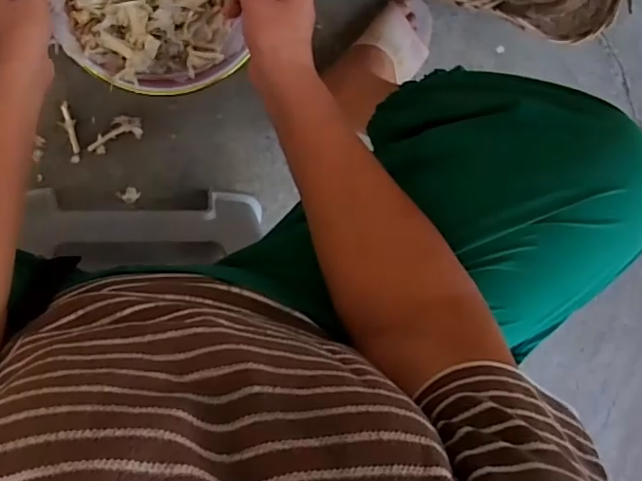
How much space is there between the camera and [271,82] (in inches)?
16.84

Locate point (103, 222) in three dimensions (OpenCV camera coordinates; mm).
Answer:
(-259, -25, 673)

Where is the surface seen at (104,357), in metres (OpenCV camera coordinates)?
(-0.100, 0.054, 0.256)

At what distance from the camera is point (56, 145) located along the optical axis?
27.41 inches

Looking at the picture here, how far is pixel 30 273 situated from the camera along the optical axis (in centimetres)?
40.9

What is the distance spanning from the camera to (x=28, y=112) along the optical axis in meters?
0.365

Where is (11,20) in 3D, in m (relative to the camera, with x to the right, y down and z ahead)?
(-0.220, -0.180, 0.384)

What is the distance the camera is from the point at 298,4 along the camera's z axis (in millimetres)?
443

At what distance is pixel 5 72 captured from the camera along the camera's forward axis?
0.355 m

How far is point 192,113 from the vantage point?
0.784 metres

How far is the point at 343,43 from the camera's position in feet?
2.592

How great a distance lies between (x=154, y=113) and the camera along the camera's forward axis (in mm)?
752

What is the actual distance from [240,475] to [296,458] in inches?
0.91
